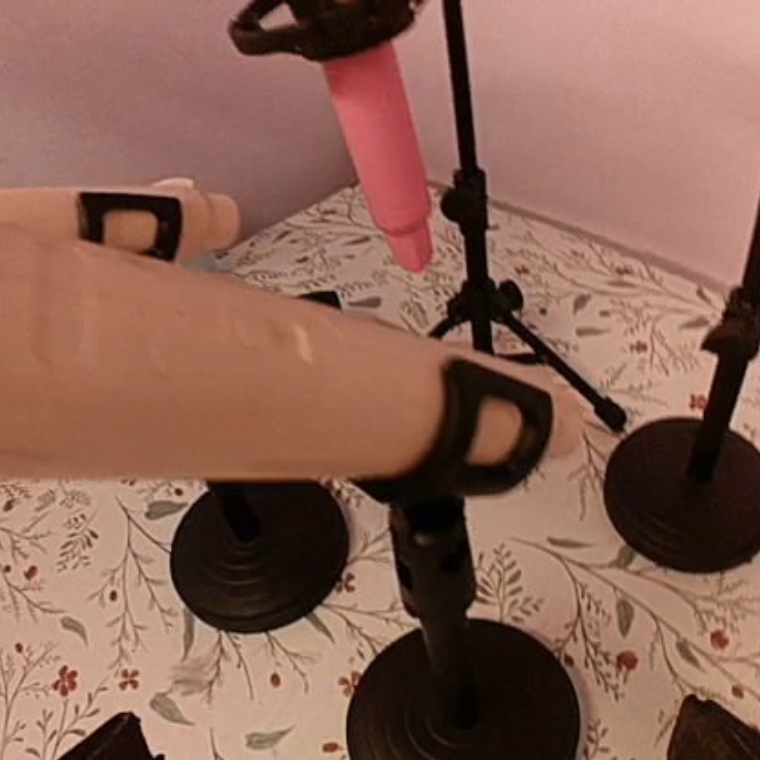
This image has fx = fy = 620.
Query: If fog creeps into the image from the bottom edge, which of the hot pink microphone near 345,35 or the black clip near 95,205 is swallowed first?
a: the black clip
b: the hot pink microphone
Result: a
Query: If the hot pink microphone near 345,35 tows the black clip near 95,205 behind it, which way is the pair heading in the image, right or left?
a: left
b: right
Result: b
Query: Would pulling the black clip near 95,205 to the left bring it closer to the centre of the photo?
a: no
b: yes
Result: a
